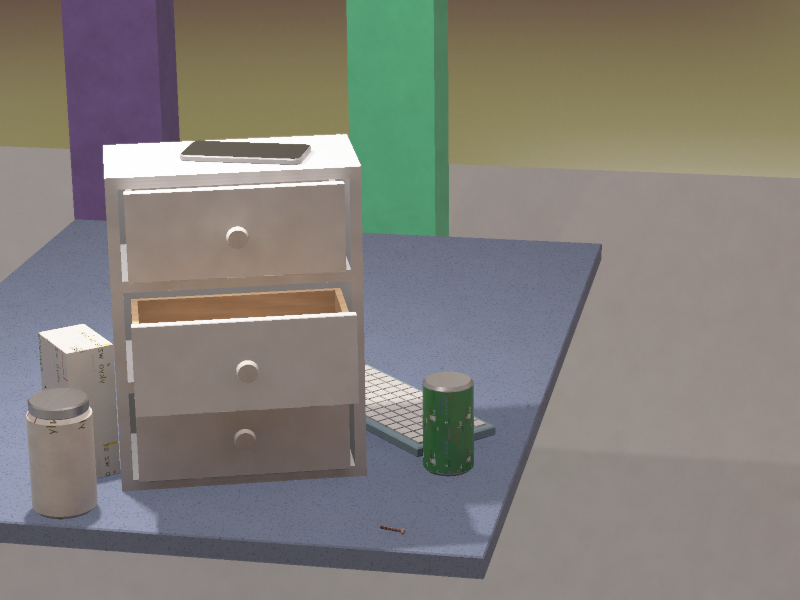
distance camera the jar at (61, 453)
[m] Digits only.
2.67
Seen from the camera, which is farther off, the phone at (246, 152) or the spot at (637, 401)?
spot at (637, 401)
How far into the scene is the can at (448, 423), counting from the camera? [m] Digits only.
2.79
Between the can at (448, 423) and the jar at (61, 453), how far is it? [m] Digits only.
0.49
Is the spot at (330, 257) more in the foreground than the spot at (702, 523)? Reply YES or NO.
YES.
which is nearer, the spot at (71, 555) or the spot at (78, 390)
spot at (78, 390)
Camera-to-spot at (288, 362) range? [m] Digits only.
2.63
